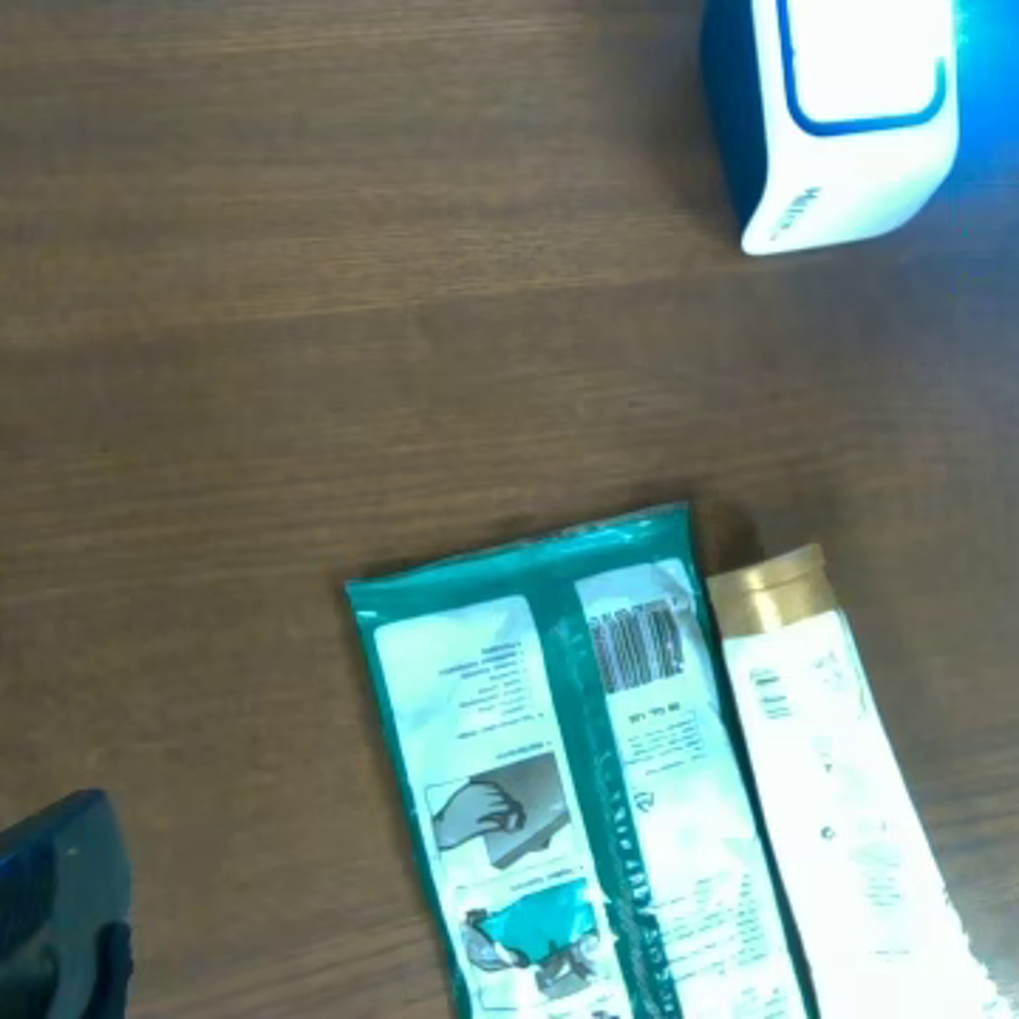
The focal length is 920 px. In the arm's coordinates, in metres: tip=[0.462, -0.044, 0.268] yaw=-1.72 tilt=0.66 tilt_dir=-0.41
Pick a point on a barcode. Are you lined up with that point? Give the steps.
Barcode: at (635, 635)
Going straight down, the gripper lands at: (446, 721)
Gap right in the picture ≈ 0.074 m
Gap up in the picture ≈ 0.034 m
Picture right, in the arm's axes = (cos(yaw), sin(yaw)) = (cos(-1.72), sin(-1.72)) = (-0.149, -0.989)
Picture up, in the arm's axes = (-sin(yaw), cos(yaw)) = (0.989, -0.149)
Move = gap right × picture right + gap up × picture up = 0.074 × (-0.149, -0.989) + 0.034 × (0.989, -0.149) = (0.023, -0.078) m
Target = tip + move = (0.462, -0.044) + (0.023, -0.078) = (0.485, -0.122) m
Distance to move = √(0.023² + (-0.078)²) = 0.081 m
Lined up (within 0.02 m)? 0.081 ≥ 0.02, so no
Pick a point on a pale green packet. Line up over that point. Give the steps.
Pale green packet: at (542, 660)
Going straight down, the gripper lands at: (446, 721)
Gap right in the picture ≈ 0.036 m
Gap up in the picture ≈ 0.024 m
Picture right, in the arm's axes = (cos(yaw), sin(yaw)) = (cos(-1.72), sin(-1.72)) = (-0.149, -0.989)
Picture up, in the arm's axes = (-sin(yaw), cos(yaw)) = (0.989, -0.149)
Move = gap right × picture right + gap up × picture up = 0.036 × (-0.149, -0.989) + 0.024 × (0.989, -0.149) = (0.018, -0.039) m
Target = tip + move = (0.462, -0.044) + (0.018, -0.039) = (0.480, -0.083) m
Distance to move = √(0.018² + (-0.039)²) = 0.043 m
Lined up before the move (within 0.02 m)? 0.043 ≥ 0.02, so no
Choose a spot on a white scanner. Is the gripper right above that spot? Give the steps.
White scanner: at (825, 69)
Going straight down, the gripper lands at: (446, 721)
Gap right in the picture ≈ 0.136 m
Gap up in the picture ≈ 0.257 m
Picture right, in the arm's axes = (cos(yaw), sin(yaw)) = (cos(-1.72), sin(-1.72)) = (-0.149, -0.989)
Picture up, in the arm's axes = (-sin(yaw), cos(yaw)) = (0.989, -0.149)
Move = gap right × picture right + gap up × picture up = 0.136 × (-0.149, -0.989) + 0.257 × (0.989, -0.149) = (0.234, -0.173) m
Target = tip + move = (0.462, -0.044) + (0.234, -0.173) = (0.696, -0.217) m
Distance to move = √(0.234² + (-0.173)²) = 0.291 m
Lined up (within 0.02 m)? 0.291 ≥ 0.02, so no
